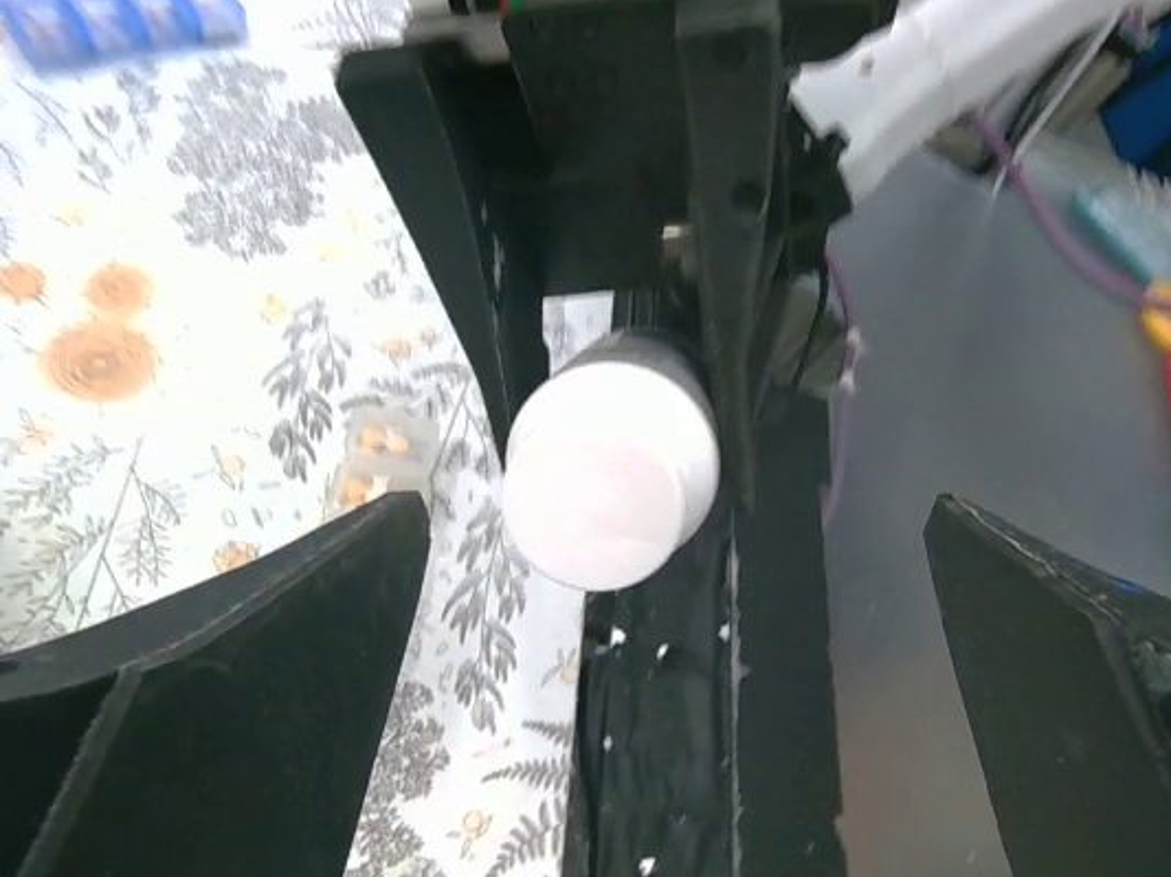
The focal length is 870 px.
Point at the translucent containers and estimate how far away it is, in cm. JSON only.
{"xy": [387, 442], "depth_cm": 40.5}
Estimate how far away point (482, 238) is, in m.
0.211
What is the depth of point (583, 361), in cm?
20.5
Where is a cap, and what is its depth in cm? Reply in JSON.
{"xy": [611, 469], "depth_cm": 17.4}
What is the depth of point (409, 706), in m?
0.359
